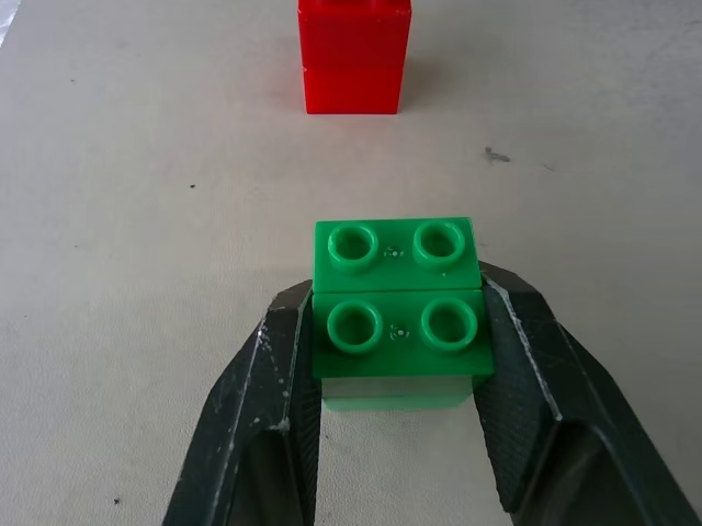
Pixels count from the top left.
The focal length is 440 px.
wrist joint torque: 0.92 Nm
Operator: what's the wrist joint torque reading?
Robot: The wrist joint torque reads 0.92 Nm.
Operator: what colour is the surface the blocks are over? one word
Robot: Grey
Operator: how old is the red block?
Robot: Can't tell from a photo.
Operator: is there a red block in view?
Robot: Yes, there's a red block in view.
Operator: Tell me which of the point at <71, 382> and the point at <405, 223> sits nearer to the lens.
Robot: point at <405, 223>
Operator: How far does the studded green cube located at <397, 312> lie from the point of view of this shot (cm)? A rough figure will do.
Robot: 8
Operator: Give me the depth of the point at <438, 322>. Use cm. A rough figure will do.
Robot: 8
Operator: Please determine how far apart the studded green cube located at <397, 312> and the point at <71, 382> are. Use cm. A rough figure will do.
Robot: 9
